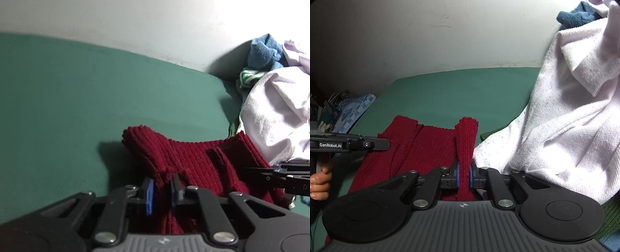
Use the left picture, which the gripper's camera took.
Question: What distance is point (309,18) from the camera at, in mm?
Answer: 389 millimeters or so.

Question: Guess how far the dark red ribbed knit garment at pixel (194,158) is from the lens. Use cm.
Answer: Maybe 22.5 centimeters.

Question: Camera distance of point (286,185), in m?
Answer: Its depth is about 0.186 meters.

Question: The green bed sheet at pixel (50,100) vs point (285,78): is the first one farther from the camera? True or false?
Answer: false

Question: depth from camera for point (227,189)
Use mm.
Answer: Point (227,189) sits about 206 millimeters away.

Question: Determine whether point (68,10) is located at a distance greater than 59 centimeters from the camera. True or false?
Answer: false

